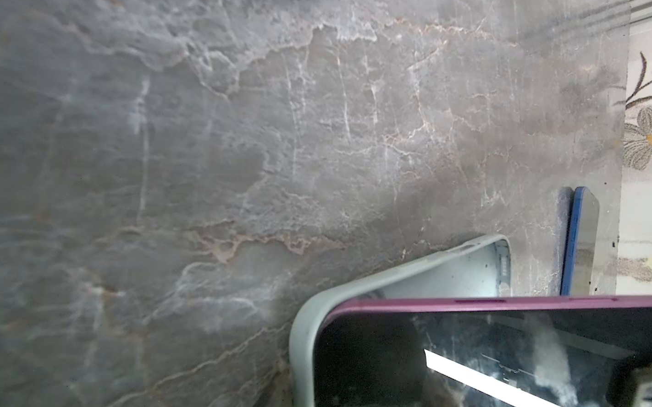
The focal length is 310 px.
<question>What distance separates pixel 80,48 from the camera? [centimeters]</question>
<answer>Around 7.1 centimeters.</answer>
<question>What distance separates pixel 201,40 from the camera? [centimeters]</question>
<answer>Around 8.4 centimeters.</answer>
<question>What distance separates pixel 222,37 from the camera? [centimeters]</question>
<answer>Around 8.7 centimeters.</answer>
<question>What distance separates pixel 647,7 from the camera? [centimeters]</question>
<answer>Around 47.4 centimeters.</answer>
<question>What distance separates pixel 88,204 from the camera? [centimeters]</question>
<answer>Around 7.2 centimeters.</answer>
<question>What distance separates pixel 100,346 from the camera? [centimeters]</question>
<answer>Around 7.3 centimeters.</answer>
